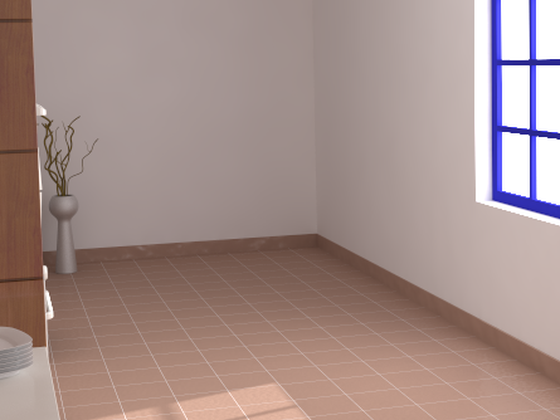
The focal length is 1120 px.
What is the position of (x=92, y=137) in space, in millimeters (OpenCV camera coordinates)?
(-1365, -530, 8190)

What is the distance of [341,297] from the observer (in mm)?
6852

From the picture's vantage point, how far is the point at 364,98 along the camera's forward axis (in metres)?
7.40

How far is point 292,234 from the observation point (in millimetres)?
8661

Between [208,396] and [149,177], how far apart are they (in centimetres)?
361

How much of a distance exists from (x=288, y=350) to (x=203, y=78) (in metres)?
3.22

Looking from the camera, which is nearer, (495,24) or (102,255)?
(495,24)

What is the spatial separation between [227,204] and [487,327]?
3.24m

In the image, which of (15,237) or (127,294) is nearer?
(15,237)

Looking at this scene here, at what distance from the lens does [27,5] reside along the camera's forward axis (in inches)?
135

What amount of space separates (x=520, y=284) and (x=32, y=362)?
329cm

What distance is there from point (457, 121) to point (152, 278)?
2.65 metres

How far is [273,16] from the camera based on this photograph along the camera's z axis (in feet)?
27.6

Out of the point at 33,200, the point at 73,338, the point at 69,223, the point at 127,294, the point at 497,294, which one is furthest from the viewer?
the point at 69,223

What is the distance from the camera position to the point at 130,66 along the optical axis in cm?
819

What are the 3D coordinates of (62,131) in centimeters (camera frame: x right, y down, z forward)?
(-157, -57, 813)

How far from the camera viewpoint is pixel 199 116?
8.36 meters

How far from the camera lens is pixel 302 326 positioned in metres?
6.15

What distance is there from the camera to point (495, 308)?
5598 mm

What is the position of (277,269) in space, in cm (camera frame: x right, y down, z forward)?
(-2, 41, 779)

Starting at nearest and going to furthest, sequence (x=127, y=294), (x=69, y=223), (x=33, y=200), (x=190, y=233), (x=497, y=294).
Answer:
(x=33, y=200)
(x=497, y=294)
(x=127, y=294)
(x=69, y=223)
(x=190, y=233)

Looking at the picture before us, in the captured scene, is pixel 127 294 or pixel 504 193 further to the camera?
pixel 127 294

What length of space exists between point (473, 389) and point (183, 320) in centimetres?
203
